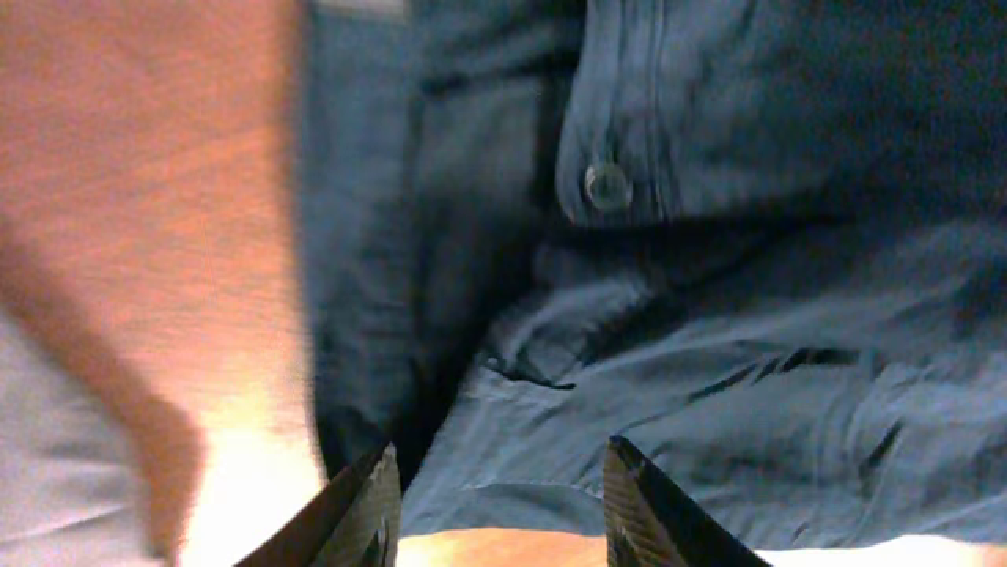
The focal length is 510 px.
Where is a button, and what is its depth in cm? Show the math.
Pixel: (606, 181)
Edges: (608, 164), (608, 211)
Size in pixels = 211 - 164 = 47 px
Physical size ≈ 1.8 cm
Distance = focal length * physical size / size in pixels = 510 * 1.8 / 47 = 19.5 cm
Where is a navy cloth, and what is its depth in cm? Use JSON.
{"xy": [743, 317], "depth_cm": 21.1}
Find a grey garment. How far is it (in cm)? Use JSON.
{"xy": [71, 482], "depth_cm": 18.2}
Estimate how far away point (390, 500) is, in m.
0.088
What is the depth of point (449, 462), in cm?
21.5
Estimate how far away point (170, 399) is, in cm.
20.5
